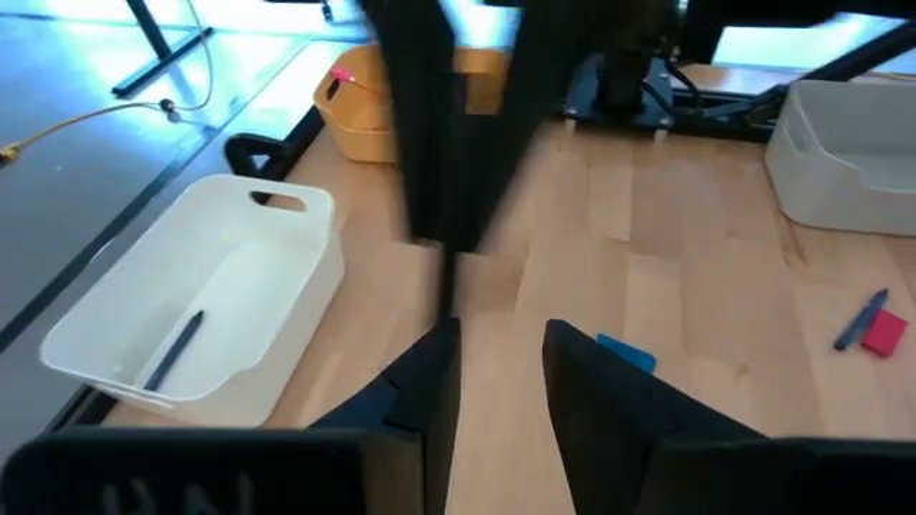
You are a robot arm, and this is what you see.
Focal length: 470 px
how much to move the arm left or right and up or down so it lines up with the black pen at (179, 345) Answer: 9.8 inches to the left, 5.6 inches down
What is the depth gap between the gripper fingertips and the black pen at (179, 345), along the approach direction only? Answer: 9.6 inches
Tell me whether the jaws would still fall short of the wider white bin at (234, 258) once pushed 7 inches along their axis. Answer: yes
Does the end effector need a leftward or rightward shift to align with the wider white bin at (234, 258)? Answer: left
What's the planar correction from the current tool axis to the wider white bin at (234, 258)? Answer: 9.2 inches to the left, 3.7 inches down
